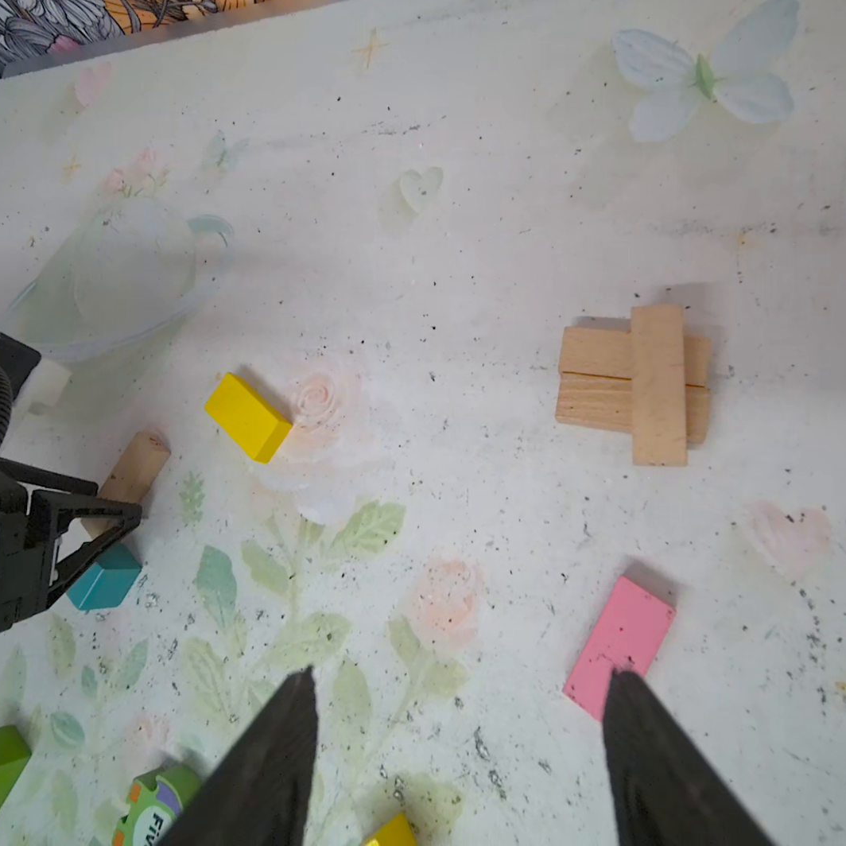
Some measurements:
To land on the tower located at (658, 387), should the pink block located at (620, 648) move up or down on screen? Up
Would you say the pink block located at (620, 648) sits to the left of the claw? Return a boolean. False
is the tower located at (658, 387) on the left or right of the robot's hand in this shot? Right
